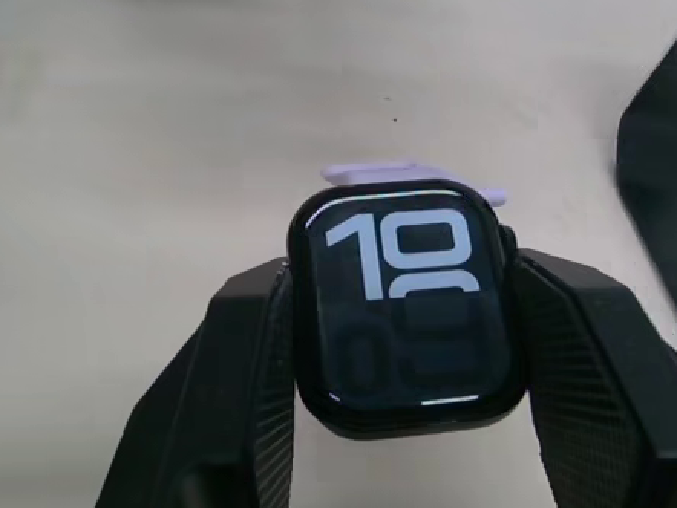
**Estimate how far the surface at <650, 335> lies from the surface at <674, 293> in the physical scene.
A) 15.9 cm
B) 147.4 cm
C) 70.1 cm
D) 33.4 cm**
A

**Estimate how far the surface at <300, 253> lies from the surface at <313, 355> in the physical scene. In cm, please.**
1.7 cm

**Estimate how far the surface at <642, 329> lies from the surface at <336, 270> in the physical scene.
A) 9.4 cm
B) 4.4 cm**
B

**Give me the depth of the surface at <650, 335>.
A) 6.8 cm
B) 3.5 cm
C) 1.8 cm
D) 13.3 cm**
A

**3 cm: is the surface at <642, 329> farther than that from the camera?
A) Yes
B) No**
A

**Which is nearer in depth, the surface at <674, 293> or the surface at <300, 253>?
A) the surface at <674, 293>
B) the surface at <300, 253>**
B

**From this vantage point, how far off is the surface at <313, 355>?
A) 2.0 cm
B) 9.0 cm
C) 4.2 cm
D) 19.1 cm**
B

**Let me know the depth of the surface at <380, 407>.
A) 8.7 cm
B) 24.7 cm
C) 17.4 cm
D) 12.3 cm**
A

